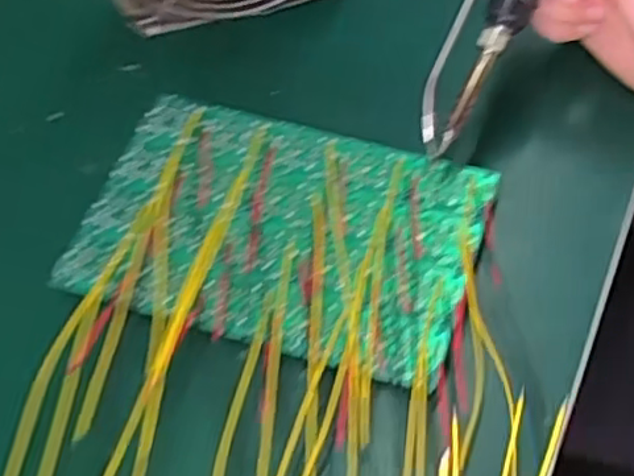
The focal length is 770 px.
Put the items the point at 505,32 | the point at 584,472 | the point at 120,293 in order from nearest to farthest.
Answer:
the point at 505,32 → the point at 120,293 → the point at 584,472

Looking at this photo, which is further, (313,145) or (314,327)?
(313,145)

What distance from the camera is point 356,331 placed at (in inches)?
12.85

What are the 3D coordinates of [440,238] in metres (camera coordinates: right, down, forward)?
(0.055, 0.000, 0.336)

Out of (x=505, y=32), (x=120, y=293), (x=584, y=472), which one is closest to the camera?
(x=505, y=32)

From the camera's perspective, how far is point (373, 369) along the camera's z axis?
0.321m

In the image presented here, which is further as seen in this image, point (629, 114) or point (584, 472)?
point (584, 472)

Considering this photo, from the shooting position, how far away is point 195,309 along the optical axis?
1.143 ft

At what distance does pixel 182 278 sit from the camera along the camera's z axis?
1.163 ft

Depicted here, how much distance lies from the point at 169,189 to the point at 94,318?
0.065 m

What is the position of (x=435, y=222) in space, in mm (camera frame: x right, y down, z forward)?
(53, -7, 340)

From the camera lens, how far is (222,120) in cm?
38.8

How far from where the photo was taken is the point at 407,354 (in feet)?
1.044

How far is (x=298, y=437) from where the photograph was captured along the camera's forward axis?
0.317 meters

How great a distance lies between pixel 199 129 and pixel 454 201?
130 mm

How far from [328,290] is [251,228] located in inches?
1.91

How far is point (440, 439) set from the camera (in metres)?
0.320

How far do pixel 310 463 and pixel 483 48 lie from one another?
0.185 meters

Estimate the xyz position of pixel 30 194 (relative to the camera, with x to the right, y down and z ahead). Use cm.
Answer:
(-15.3, -2.6, 45.7)

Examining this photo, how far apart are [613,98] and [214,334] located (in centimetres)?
22.0

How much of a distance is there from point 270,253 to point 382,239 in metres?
0.050

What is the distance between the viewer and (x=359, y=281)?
0.337m
